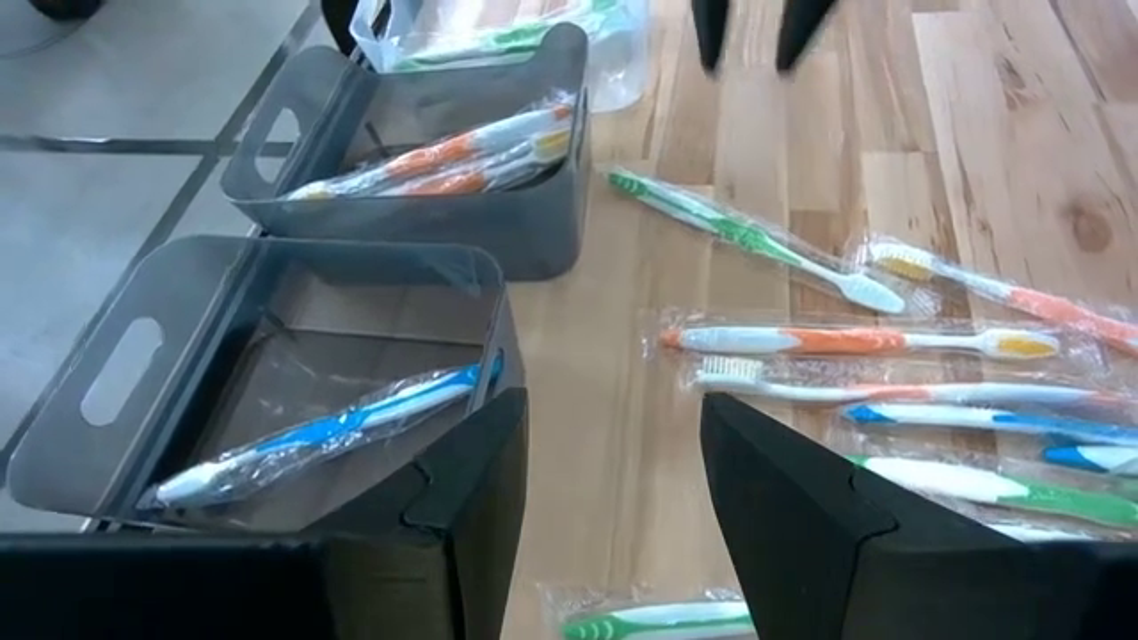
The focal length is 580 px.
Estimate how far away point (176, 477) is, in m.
0.29
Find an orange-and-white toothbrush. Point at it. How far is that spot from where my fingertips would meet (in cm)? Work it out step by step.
Where the fingertips would meet: at (626, 426), depth: about 11.0 cm
Orange-and-white toothbrush: at (744, 340), depth: about 30.1 cm
Forward = object depth - fingertip depth = 30.1 - 11.0 = 19.1 cm
Right of the fingertips: about 7.9 cm
Down from the fingertips: about -1.1 cm
Straight-line distance = sqrt(forward^2 + right^2 + down^2) = sqrt(19.1^2 + 7.9^2 + (-1.1)^2) = 20.7 cm
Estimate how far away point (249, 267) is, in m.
0.34
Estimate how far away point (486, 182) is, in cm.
35.7
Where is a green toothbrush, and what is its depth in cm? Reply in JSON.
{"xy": [927, 477], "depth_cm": 24.8}
